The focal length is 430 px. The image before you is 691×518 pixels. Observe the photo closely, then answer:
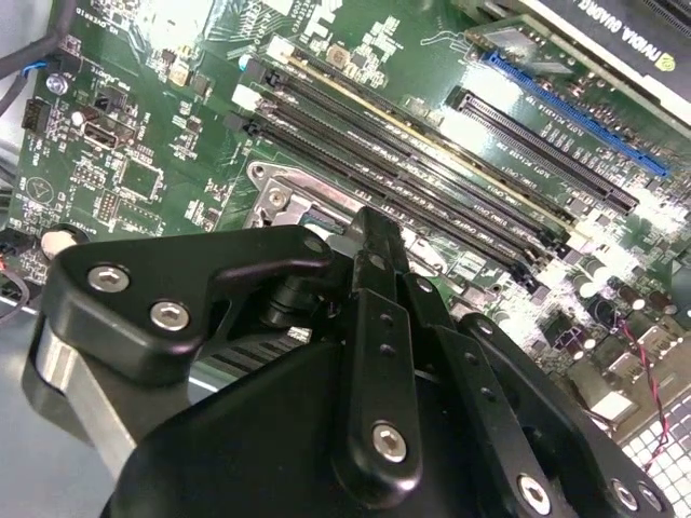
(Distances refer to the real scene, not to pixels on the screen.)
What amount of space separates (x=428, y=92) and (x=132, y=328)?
0.149 m

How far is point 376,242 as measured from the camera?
135 mm

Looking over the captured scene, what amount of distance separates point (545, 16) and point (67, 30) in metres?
0.164

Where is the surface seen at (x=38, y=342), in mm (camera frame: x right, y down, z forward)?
(-52, 15, 73)

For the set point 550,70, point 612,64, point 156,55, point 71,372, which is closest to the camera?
point 71,372

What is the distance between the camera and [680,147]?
0.401 feet

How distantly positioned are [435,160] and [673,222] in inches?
4.57

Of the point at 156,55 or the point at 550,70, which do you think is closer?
the point at 550,70

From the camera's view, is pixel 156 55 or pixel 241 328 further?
pixel 156 55

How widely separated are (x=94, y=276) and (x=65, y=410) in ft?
0.087

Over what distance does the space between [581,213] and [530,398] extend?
0.414 ft

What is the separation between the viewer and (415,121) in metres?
0.178

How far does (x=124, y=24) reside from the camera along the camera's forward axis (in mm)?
166

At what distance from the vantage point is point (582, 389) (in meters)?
0.218

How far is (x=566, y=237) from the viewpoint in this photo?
19.2 centimetres

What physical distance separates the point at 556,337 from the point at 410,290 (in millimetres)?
133

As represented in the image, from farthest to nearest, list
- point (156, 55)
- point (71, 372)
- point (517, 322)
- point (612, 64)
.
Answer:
point (517, 322)
point (156, 55)
point (612, 64)
point (71, 372)

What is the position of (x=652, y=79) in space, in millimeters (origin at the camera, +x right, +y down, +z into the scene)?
(76, -44, 104)

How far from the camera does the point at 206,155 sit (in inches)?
7.40

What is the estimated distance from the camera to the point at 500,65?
0.524ft

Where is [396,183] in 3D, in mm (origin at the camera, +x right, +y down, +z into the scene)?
(23, -32, 187)

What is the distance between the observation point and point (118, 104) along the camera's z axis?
178 millimetres
